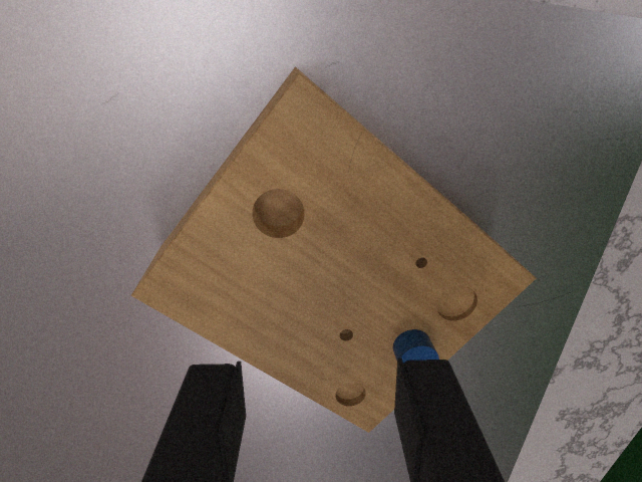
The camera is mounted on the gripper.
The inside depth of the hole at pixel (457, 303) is 0.3 centimetres.
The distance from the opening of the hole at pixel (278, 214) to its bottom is 1.3 centimetres.
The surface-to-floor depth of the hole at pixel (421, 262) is 0.8 centimetres.
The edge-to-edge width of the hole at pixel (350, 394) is 1.5 centimetres.
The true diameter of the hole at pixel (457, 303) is 1.9 centimetres.
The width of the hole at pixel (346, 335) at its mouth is 0.6 centimetres.
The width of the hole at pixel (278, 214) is 2.1 centimetres.
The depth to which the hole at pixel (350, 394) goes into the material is 0.5 centimetres.
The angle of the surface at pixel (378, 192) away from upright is 90°.
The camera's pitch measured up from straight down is 24°.
